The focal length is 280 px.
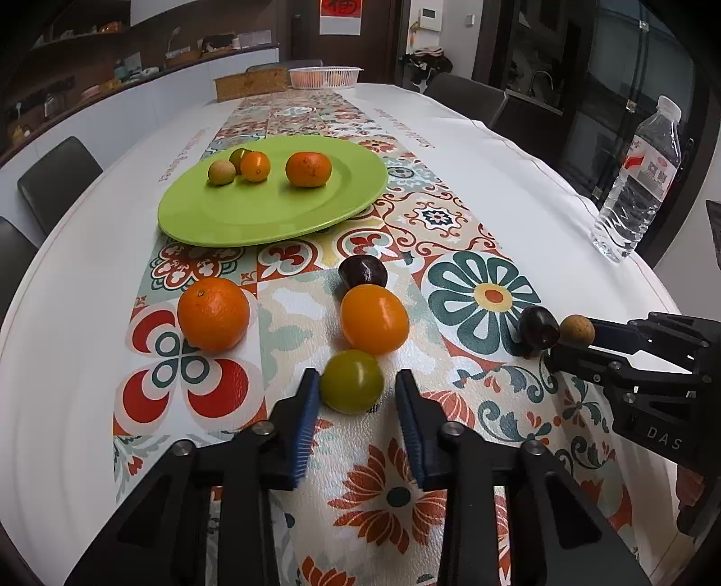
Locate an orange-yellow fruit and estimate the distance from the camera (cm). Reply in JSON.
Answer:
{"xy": [373, 319], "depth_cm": 12.3}

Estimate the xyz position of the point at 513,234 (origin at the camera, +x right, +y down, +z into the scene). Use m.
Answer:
(0.143, -0.066, 0.218)

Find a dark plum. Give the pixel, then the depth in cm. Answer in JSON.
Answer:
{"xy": [362, 270], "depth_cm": 14.9}

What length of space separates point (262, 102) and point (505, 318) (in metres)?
0.781

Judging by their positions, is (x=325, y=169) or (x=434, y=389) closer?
(x=434, y=389)

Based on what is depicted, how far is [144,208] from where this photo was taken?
0.231 m

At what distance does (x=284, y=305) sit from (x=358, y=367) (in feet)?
0.219

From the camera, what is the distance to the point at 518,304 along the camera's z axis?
0.545 ft

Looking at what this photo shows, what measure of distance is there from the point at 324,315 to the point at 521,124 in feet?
7.812

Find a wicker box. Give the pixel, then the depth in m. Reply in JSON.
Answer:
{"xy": [253, 85], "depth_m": 0.659}

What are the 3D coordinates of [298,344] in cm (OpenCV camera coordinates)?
(-3.1, 2.0, 14.1)

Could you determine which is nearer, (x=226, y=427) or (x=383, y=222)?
(x=226, y=427)

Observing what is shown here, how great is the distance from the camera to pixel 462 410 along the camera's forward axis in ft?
0.401

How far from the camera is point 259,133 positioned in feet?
1.197

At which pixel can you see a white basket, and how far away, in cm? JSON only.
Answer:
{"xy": [325, 76], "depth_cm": 66.4}

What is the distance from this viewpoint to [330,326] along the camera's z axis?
5.86 inches

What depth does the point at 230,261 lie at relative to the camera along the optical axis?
177 millimetres

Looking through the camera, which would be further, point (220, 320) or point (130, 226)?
point (130, 226)

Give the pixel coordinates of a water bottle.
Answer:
(636,185)

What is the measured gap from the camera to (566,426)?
0.371ft

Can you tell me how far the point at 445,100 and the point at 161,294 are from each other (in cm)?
86.2

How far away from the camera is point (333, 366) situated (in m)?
0.112

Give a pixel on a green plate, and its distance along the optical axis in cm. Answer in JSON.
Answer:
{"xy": [270, 216], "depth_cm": 20.2}
